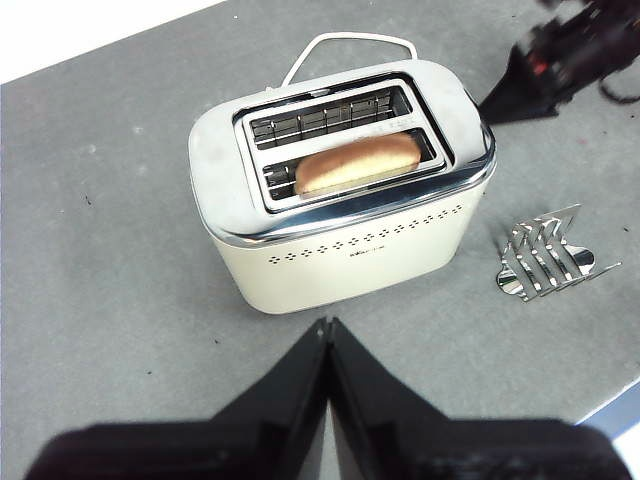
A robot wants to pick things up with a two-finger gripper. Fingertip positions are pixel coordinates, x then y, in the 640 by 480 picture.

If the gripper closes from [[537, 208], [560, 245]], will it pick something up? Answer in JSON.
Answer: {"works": true}

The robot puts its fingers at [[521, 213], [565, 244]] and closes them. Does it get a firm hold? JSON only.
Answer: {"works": true}

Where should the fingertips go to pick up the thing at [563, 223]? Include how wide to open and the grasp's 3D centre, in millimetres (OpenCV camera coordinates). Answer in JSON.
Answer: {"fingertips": [[536, 209], [549, 247]], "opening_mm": 48, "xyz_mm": [237, -14, 501]}

